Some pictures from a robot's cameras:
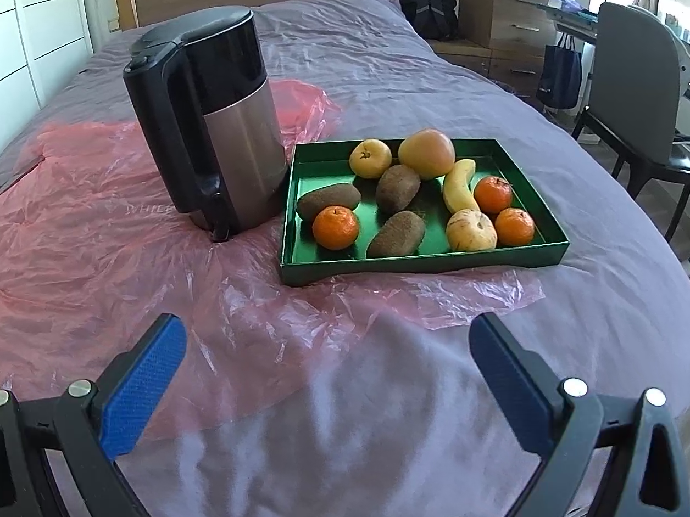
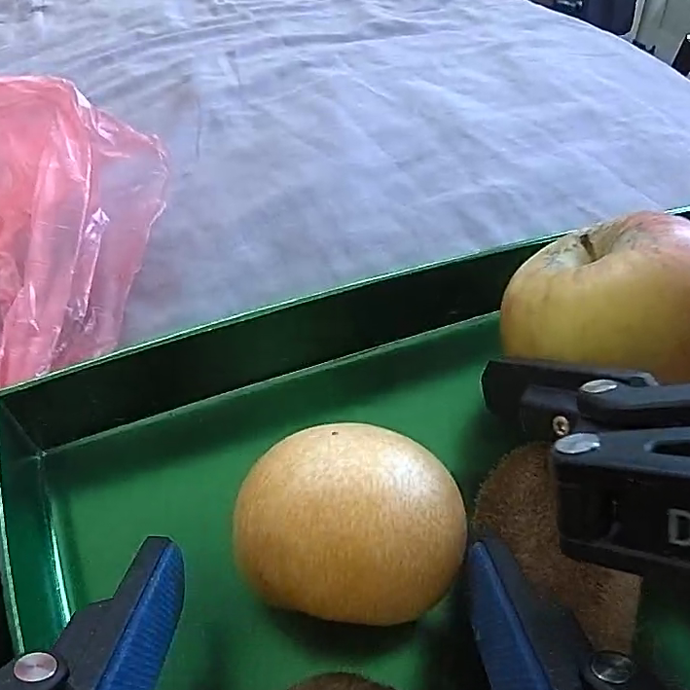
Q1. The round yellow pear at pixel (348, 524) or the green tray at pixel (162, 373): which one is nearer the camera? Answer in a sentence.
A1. The round yellow pear is nearer.

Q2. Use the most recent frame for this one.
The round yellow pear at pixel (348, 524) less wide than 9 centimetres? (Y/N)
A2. Y

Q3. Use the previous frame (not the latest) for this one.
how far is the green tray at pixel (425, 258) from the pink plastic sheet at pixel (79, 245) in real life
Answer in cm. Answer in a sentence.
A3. The distance is about 42.1 centimetres.

